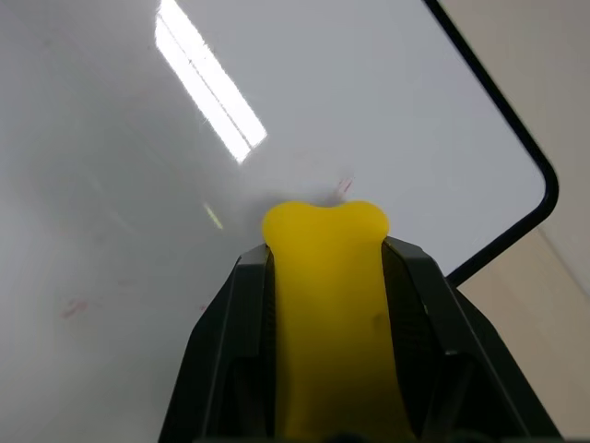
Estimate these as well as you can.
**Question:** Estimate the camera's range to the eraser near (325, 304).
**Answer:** 8.6 centimetres

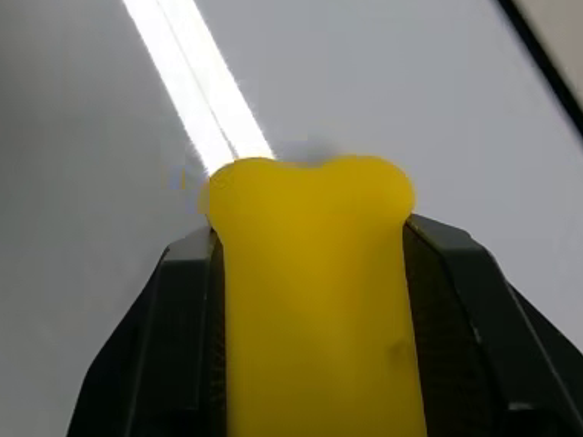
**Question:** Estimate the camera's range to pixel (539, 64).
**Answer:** 13.0 centimetres

